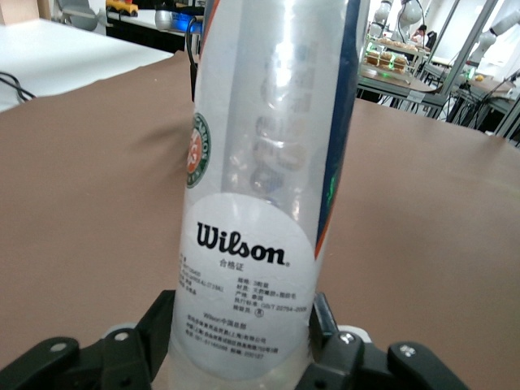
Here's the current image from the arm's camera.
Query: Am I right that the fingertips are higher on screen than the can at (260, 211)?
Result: no
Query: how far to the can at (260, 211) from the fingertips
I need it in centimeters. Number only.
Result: 8.0
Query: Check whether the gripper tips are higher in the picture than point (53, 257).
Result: no
